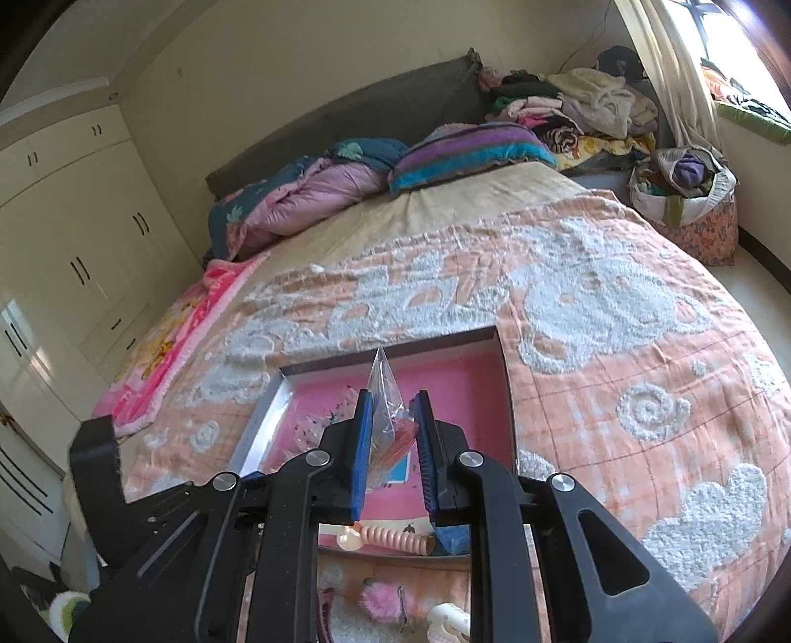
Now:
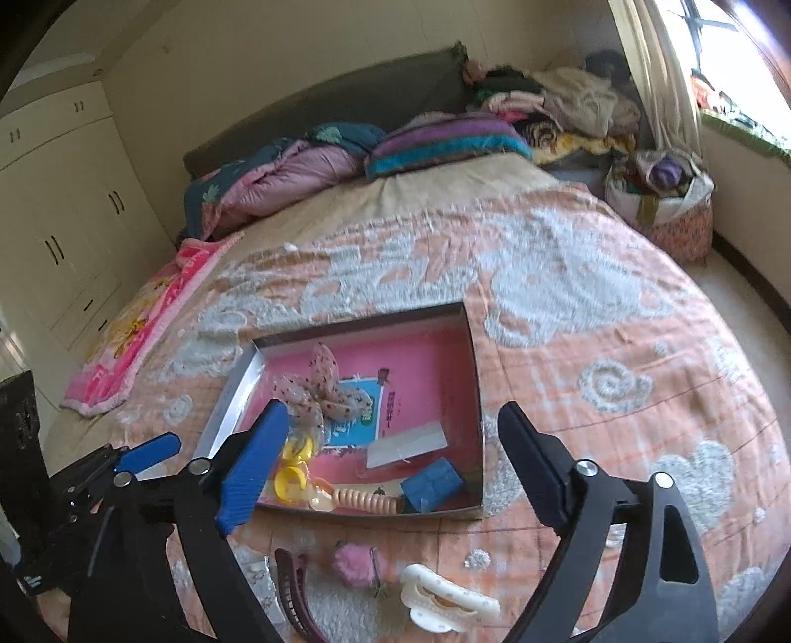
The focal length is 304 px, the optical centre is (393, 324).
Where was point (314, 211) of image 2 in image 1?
[339, 229]
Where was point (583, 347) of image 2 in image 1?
[620, 370]
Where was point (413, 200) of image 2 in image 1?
[439, 215]
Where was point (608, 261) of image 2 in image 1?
[642, 273]
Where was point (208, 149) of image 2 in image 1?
[230, 169]
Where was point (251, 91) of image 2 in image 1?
[269, 110]
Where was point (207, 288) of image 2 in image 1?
[234, 310]
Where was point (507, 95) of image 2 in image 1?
[525, 101]
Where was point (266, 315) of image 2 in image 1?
[294, 340]
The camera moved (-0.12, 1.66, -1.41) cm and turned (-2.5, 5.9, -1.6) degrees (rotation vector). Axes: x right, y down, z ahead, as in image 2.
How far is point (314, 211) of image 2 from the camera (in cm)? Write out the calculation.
Match in image 1: (339, 229)
Lens distortion: too large to triangulate
Depth: about 101.5 cm
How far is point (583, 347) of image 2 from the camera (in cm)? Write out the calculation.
Match in image 1: (620, 370)
Lens distortion: too large to triangulate
Depth: about 27.4 cm
